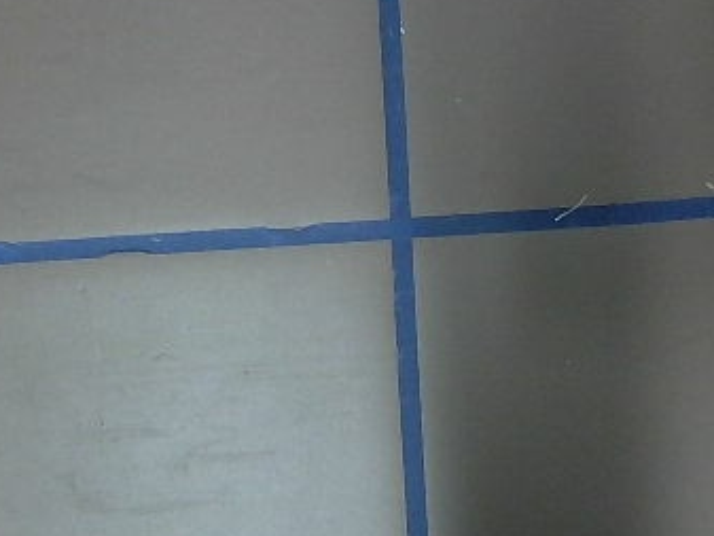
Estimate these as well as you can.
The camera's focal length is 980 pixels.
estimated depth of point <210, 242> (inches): 18.6
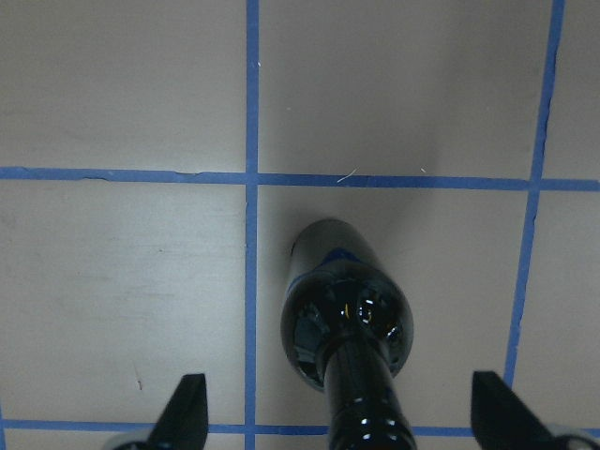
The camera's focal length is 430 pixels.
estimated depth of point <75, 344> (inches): 15.6
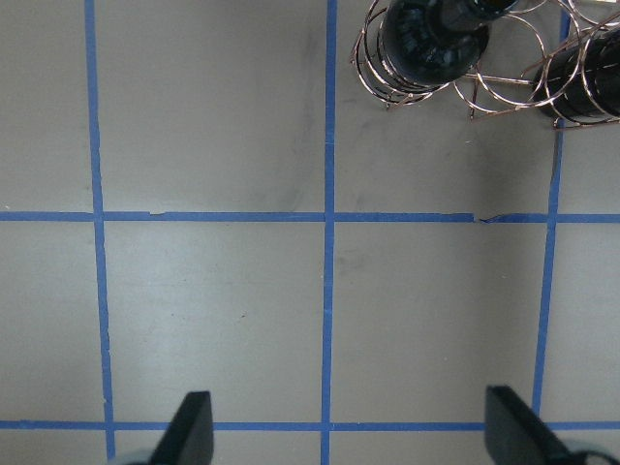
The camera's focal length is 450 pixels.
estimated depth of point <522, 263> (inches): 19.0
